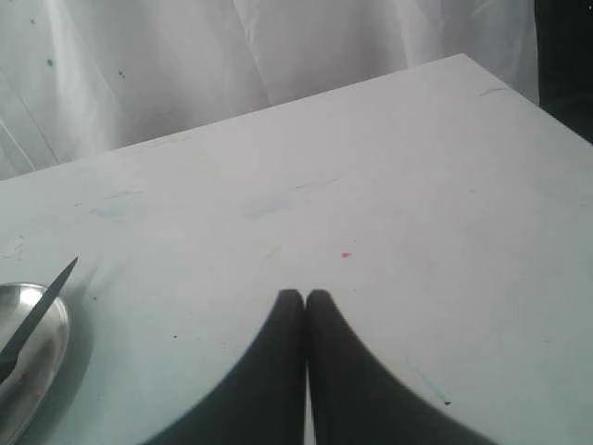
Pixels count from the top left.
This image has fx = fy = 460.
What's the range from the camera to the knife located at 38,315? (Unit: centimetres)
40.7 cm

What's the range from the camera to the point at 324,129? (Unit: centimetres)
63.2 cm

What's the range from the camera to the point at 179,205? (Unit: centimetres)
55.2 cm

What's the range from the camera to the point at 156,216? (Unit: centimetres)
54.4 cm

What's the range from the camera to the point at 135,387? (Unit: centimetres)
34.1 cm

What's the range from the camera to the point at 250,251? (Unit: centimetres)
44.4 cm

